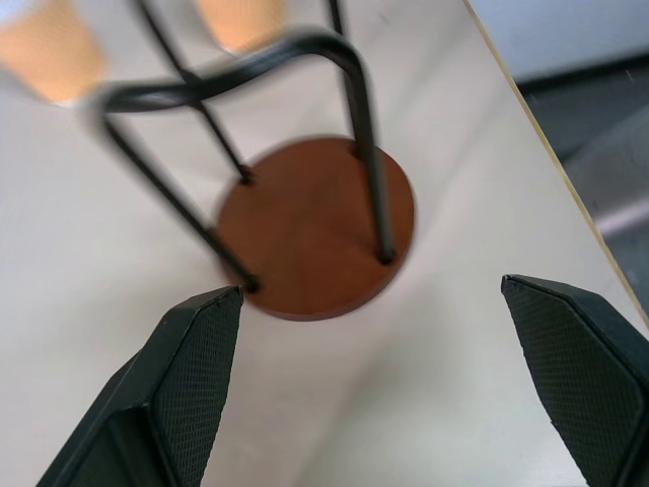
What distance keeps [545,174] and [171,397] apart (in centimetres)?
20.3

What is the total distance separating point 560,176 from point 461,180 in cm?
5.0

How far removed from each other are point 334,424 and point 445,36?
9.18 inches

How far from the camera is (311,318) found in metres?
0.17

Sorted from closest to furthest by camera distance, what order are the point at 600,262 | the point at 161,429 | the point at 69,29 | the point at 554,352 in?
the point at 161,429 → the point at 554,352 → the point at 600,262 → the point at 69,29

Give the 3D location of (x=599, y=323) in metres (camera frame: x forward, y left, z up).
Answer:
(0.069, -0.048, -0.014)

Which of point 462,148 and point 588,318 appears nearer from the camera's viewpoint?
point 588,318

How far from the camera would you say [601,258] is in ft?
0.59

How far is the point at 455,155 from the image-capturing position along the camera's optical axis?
0.21 metres

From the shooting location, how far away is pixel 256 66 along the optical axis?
81 millimetres

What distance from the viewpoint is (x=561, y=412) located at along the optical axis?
0.08 meters

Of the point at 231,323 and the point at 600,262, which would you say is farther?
the point at 600,262

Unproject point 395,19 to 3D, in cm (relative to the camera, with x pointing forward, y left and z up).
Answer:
(26.0, -4.7, 14.9)

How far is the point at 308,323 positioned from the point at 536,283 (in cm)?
10.1

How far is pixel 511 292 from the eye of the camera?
101 mm

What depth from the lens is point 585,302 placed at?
0.247ft

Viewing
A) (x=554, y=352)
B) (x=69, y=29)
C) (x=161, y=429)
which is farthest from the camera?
(x=69, y=29)

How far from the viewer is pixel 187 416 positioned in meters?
0.07

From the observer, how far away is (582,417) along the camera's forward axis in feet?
0.24

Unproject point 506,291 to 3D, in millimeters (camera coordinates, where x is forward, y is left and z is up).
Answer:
(103, -47, -12)

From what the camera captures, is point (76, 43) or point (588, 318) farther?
point (76, 43)

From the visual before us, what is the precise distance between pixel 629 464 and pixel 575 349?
19mm

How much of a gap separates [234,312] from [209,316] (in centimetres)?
1.7
